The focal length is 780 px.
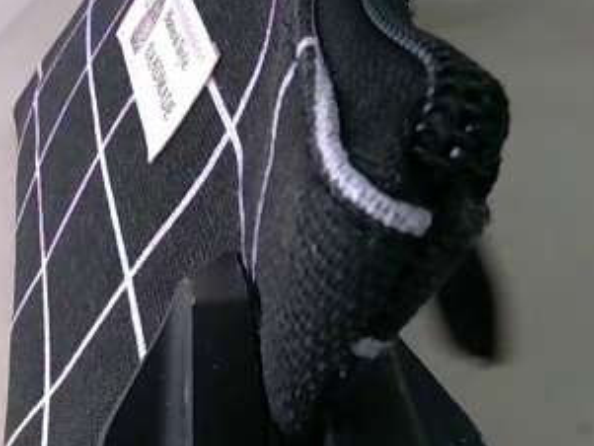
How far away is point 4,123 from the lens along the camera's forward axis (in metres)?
0.241

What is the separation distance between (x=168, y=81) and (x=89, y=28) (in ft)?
0.197

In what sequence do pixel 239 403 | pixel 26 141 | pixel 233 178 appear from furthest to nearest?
pixel 26 141, pixel 233 178, pixel 239 403

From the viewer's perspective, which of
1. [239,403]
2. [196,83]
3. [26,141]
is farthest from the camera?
[26,141]

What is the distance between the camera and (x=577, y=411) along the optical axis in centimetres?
15.3

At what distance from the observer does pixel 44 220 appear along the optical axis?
0.596 feet

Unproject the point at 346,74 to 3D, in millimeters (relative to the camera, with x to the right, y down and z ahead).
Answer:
(4, -14, 76)

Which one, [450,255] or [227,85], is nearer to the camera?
[450,255]

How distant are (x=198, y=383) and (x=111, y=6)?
157mm

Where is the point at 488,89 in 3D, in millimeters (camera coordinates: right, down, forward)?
(16, -11, 67)

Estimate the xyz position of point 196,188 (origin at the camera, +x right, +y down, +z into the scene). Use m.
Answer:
(-0.018, -0.006, 0.132)

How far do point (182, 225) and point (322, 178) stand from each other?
69mm

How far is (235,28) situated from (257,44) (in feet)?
0.047

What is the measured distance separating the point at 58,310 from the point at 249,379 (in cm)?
10.1

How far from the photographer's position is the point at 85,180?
0.171m

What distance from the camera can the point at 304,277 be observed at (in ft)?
0.214

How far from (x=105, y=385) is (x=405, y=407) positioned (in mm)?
75

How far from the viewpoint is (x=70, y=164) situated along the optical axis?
18.2cm

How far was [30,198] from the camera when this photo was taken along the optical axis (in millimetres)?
196

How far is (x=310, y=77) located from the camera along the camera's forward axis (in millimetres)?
78

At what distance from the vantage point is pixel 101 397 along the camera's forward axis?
0.418ft

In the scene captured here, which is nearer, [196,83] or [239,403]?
[239,403]
